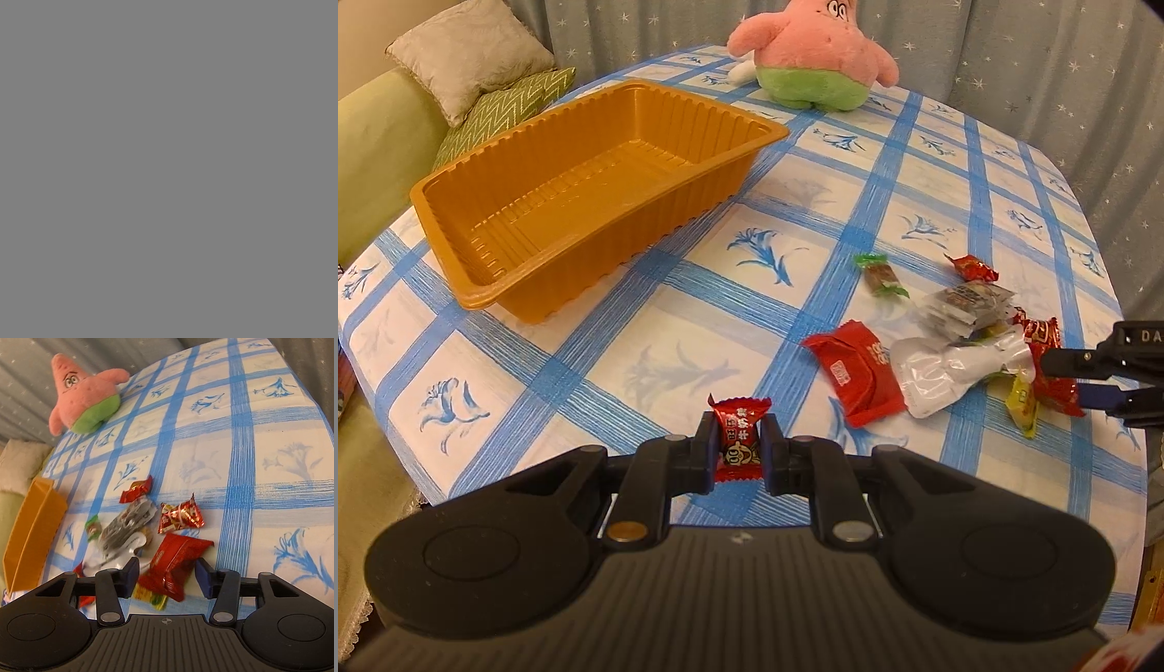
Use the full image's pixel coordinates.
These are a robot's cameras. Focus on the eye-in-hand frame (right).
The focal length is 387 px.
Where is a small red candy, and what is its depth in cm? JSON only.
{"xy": [740, 439], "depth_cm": 14.3}
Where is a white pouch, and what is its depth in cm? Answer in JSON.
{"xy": [947, 372], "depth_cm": 21.3}
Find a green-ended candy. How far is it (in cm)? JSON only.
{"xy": [880, 276], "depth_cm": 26.4}
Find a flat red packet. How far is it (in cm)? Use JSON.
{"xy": [859, 372], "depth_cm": 20.7}
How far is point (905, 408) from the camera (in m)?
0.21
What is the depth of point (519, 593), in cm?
3.9
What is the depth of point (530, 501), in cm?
6.2
